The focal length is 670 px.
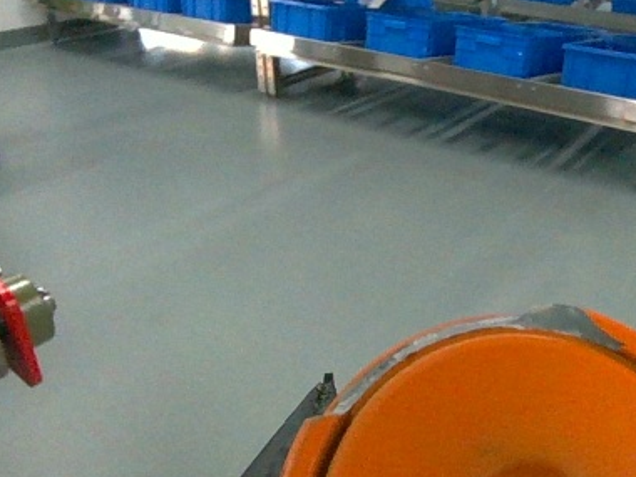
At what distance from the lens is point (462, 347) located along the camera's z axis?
0.225ft

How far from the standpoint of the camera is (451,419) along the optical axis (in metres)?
0.065

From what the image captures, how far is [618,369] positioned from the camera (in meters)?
0.064

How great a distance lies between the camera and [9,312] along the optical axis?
1.800 feet

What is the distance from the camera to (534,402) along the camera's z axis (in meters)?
0.064

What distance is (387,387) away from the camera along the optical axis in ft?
0.229
